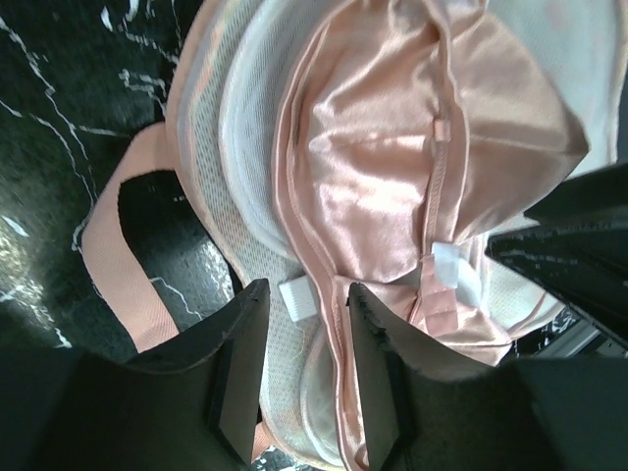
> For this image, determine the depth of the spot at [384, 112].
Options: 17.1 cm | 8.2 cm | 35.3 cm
17.1 cm
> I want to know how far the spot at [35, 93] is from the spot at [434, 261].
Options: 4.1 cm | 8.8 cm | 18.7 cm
18.7 cm
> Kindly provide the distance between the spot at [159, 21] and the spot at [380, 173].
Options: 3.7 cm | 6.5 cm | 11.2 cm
11.2 cm
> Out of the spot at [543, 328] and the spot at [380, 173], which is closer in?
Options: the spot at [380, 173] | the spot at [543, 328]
the spot at [380, 173]
